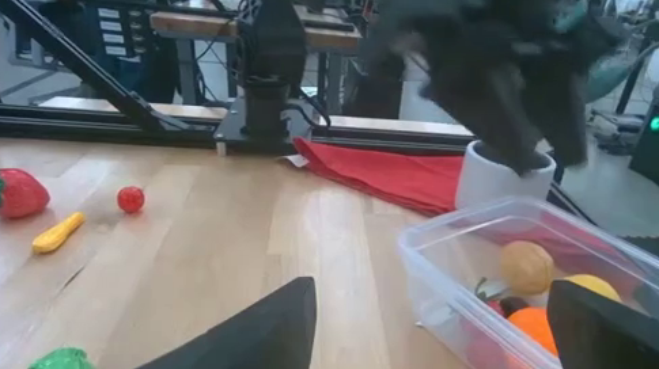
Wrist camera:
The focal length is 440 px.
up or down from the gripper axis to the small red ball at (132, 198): down
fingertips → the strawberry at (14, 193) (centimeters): 44.3
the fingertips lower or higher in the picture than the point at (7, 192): lower
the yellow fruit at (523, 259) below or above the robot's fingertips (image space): above
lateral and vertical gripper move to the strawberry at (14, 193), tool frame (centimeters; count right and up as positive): (-34.2, -4.6)
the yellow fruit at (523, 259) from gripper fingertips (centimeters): 28.2
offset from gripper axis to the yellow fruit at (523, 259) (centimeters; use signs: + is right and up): (10.3, -9.5)
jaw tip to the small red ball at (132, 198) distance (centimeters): 41.5
